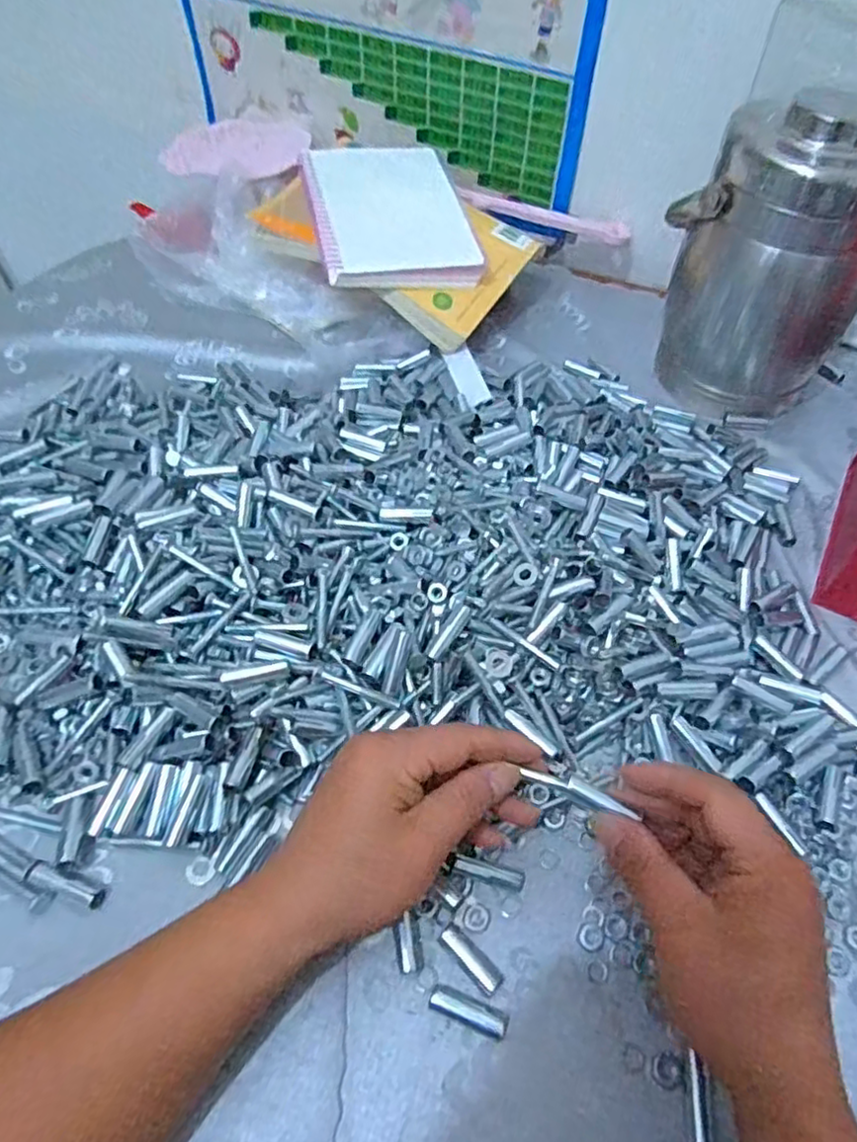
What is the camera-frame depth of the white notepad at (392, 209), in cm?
65.3
